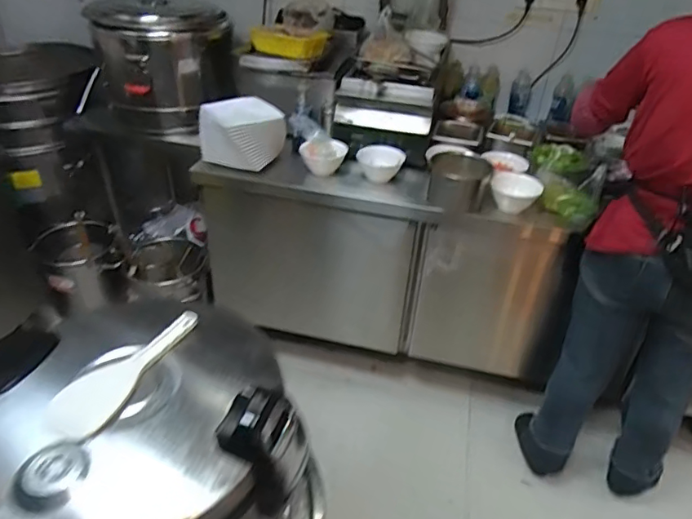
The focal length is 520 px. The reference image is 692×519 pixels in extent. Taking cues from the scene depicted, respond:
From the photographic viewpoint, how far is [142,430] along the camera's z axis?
0.68m

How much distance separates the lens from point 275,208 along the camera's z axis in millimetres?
2061

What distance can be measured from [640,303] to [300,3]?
1.44 metres

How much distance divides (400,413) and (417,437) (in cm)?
11.4

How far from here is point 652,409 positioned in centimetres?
145.2

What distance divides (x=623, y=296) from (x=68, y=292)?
6.368 feet

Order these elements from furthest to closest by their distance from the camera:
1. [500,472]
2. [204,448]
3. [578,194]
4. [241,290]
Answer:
[241,290] → [500,472] → [578,194] → [204,448]

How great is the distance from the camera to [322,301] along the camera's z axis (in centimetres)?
211.6

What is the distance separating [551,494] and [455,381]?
1.615ft

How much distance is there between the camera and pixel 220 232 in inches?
77.78

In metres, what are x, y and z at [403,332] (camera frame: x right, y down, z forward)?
(0.201, 0.255, 1.817)

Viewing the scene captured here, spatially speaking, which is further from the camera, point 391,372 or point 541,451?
point 391,372

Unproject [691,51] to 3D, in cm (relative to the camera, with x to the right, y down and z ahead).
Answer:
(72.1, -43.5, 108.4)

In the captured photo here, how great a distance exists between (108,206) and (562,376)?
191.2 cm

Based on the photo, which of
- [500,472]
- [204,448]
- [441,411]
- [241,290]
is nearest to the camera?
[204,448]

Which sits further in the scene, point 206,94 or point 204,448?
point 206,94

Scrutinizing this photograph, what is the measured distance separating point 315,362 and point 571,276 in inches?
40.03

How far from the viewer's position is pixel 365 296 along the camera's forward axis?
6.642 ft

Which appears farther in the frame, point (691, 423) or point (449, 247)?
point (691, 423)

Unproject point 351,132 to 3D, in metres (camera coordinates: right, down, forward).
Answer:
(0.017, -0.412, 1.687)

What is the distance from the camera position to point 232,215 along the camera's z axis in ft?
6.52

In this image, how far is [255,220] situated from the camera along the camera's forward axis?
2041 mm

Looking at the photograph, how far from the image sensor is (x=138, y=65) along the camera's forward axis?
1.82m
